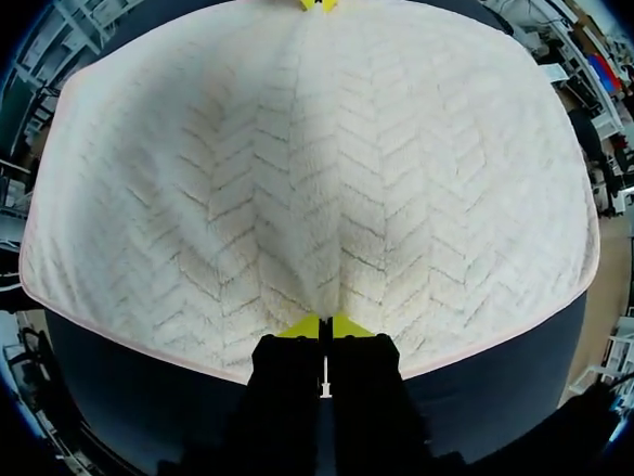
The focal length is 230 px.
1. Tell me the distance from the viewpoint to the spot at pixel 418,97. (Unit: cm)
~12.3 cm.
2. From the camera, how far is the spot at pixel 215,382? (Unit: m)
~0.114 m.
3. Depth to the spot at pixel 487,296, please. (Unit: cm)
~10.9 cm.
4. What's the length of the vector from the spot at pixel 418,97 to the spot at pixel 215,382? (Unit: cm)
~23.1 cm.
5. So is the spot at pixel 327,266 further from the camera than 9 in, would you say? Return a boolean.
False
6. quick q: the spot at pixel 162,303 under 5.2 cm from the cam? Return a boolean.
False
